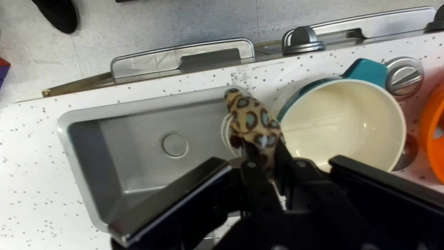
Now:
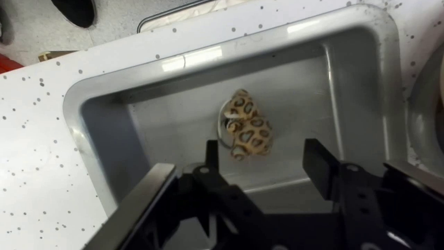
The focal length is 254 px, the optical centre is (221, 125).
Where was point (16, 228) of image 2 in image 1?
[16, 201]
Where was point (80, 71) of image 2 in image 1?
[69, 105]
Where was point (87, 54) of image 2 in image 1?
[74, 96]
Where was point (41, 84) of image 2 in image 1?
[43, 111]
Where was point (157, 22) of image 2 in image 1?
[126, 60]
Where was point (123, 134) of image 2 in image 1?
[95, 142]
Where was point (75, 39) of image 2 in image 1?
[58, 42]
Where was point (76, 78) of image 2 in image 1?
[67, 109]
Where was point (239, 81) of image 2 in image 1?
[177, 112]
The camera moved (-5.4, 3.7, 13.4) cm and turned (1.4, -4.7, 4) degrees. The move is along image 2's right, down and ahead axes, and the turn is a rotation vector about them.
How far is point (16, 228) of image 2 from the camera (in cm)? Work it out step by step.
Same point in image 1: (16, 201)
Lens distortion: small
Corrected for the turn = (16, 201) rotated by (-1.4, 4.7, -4) degrees = (52, 216)
Parallax in x = 52 − 16 = 36 px
Pixels from centre = 52 − 221 = -169 px
Depth = (focal length × move right − pixels from centre × move ahead) / parallax = (254 × (-5.4) − (-169) × 13.4) / 36 = (-1371.6 − (-2264.6)) / 36 = 893 / 36 = 24.8 cm
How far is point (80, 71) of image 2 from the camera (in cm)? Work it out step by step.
Same point in image 1: (69, 105)
Lens distortion: small
Corrected for the turn = (69, 105) rotated by (-1.4, 4.7, -4) degrees = (95, 121)
Parallax in y = 121 − 71 = 50 px
Pixels from centre = 121 − 125 = -4 px
Depth = (focal length × move down − pixels from centre × move ahead) / parallax = (254 × 3.7 − (-4) × 13.4) / 50 = (939.8 − (-53.6)) / 50 = 993.4 / 50 = 19.9 cm
